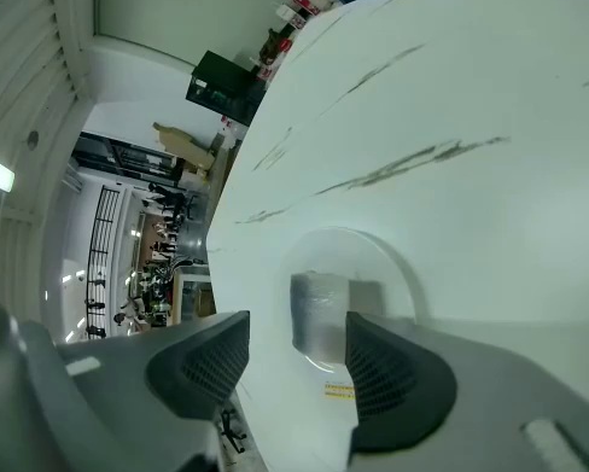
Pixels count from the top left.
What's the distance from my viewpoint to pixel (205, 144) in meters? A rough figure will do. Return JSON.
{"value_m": 3.24}
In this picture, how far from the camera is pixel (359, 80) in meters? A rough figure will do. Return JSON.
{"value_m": 0.17}
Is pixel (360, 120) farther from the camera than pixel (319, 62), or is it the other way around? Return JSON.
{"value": "pixel (319, 62)"}
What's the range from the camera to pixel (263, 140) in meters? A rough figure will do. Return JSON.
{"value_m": 0.34}
